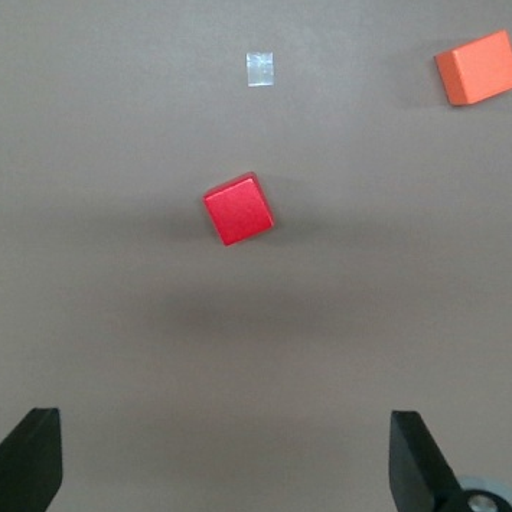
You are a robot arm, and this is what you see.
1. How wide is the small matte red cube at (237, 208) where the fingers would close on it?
5.5 cm
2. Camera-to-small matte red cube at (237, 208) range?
50.1 cm
